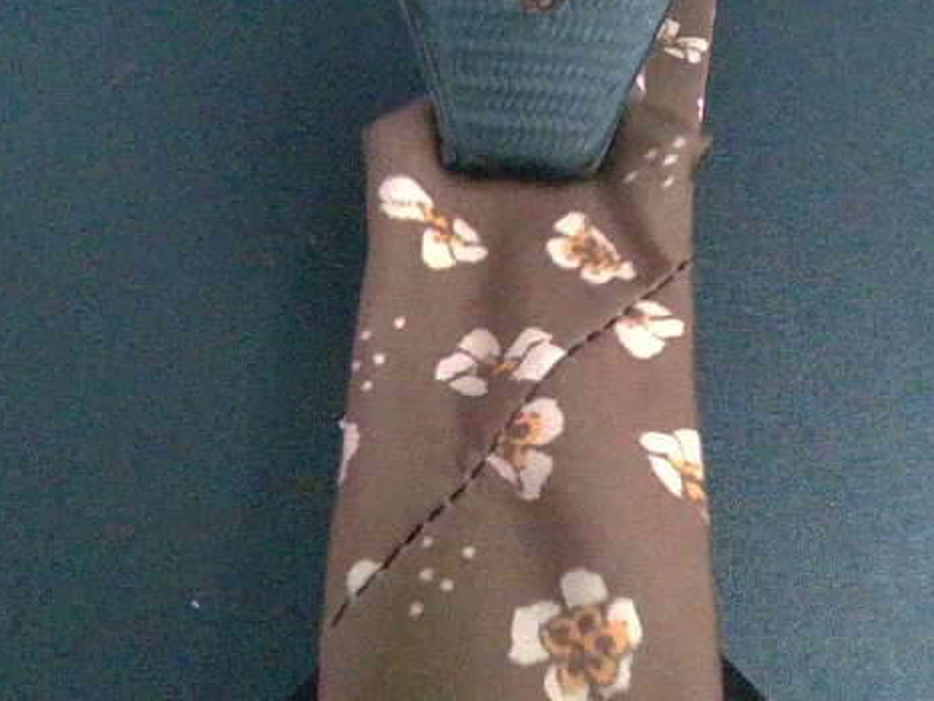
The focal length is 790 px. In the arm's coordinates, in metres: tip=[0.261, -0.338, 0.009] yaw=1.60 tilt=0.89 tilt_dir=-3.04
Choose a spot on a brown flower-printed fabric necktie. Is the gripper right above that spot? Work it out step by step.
Brown flower-printed fabric necktie: at (523, 659)
Going straight down, the gripper lands at: (526, 657)
Error right in the picture ≈ 0.003 m
Error up in the picture ≈ -0.005 m
Picture right, in the arm's axes = (cos(yaw), sin(yaw)) = (cos(1.60), sin(1.60)) = (-0.029, 1.000)
Picture up, in the arm's axes = (-sin(yaw), cos(yaw)) = (-1.000, -0.029)
Move = error right × picture right + error up × picture up = 0.003 × (-0.029, 1.000) + (-0.005) × (-1.000, -0.029) = (0.005, 0.003) m
New position = tip + move = (0.261, -0.338) + (0.005, 0.003) = (0.266, -0.335) m
Length of the move = √(0.005² + 0.003²) = 0.006 m
Lined up (within 0.02 m)? 0.006 < 0.02, so yes
